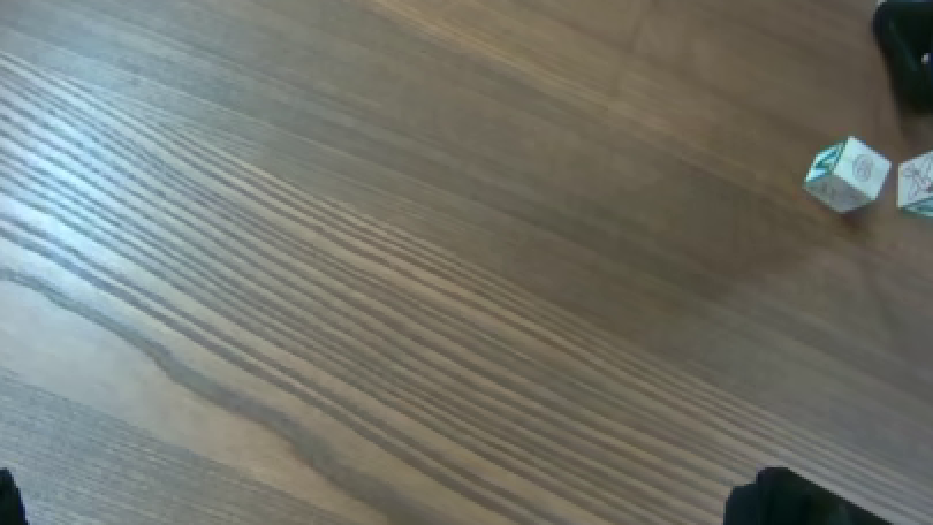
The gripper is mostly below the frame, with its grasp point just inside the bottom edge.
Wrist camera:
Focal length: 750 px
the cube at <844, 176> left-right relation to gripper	right
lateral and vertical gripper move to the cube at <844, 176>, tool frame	26.7 centimeters to the right / 8.2 centimeters down
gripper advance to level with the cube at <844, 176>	34.0 centimeters
